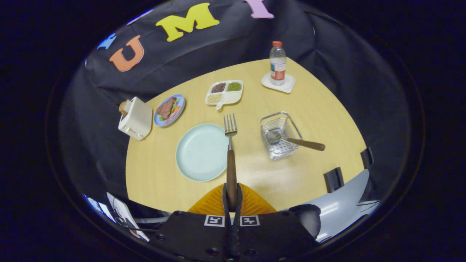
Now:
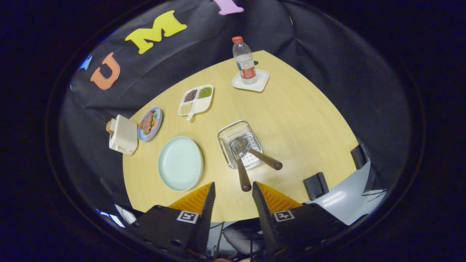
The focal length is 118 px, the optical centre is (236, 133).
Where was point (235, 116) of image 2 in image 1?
[264, 111]
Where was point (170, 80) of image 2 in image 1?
[193, 71]
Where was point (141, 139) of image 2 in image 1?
[157, 124]
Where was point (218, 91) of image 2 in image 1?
[247, 88]
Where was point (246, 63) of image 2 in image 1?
[280, 66]
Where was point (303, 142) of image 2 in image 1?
[324, 140]
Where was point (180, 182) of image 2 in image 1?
[200, 172]
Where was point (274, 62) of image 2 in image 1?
[298, 69]
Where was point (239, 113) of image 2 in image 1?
[268, 109]
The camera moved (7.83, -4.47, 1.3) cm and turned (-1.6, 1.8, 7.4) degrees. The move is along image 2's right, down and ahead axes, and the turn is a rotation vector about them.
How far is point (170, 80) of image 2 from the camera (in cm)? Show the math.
Match in image 1: (193, 71)
Lens distortion: too large to triangulate
Depth ≈ 63.6 cm
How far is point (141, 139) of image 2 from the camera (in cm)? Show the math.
Match in image 1: (157, 124)
Lens distortion: too large to triangulate
Depth ≈ 44.5 cm
